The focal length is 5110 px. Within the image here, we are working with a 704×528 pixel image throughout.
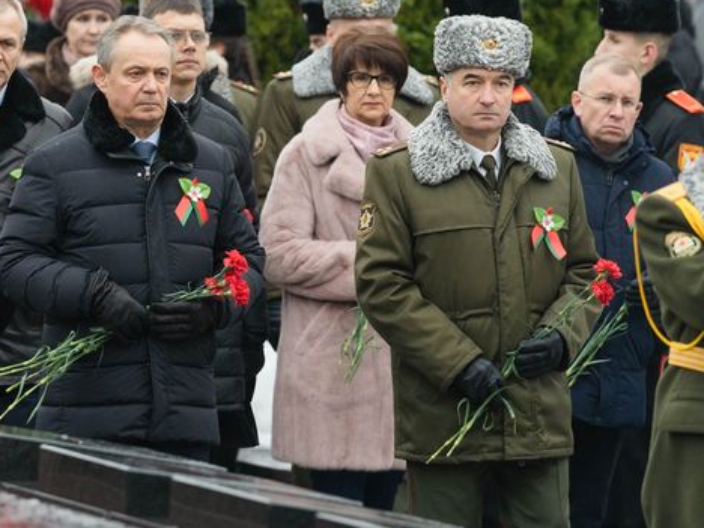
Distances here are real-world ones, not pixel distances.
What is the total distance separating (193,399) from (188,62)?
351 cm

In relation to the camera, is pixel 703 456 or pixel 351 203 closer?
pixel 703 456

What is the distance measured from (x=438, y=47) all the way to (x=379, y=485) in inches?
122

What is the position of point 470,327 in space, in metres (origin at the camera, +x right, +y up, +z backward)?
(0.33, -0.17, -14.11)

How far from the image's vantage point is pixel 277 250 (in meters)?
16.4

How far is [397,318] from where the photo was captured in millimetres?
13920

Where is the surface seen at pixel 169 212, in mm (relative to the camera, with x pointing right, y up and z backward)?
(-524, 147, -14636)

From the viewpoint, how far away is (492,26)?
1426 cm

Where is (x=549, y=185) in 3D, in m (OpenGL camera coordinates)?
(0.56, 0.22, -14.42)

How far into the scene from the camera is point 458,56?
46.9 ft

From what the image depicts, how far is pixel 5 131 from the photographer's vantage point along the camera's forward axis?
16.1 meters

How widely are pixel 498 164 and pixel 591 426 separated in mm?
2456

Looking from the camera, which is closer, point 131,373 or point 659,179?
point 131,373

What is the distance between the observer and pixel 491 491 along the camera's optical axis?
53.6ft

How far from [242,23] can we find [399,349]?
7411 mm

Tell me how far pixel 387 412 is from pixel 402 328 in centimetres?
278

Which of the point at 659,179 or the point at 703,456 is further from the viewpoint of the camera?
the point at 659,179

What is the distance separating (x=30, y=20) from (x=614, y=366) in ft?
26.5

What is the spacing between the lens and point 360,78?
16.8 meters

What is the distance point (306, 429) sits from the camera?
16605 mm

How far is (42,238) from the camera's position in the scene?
570 inches
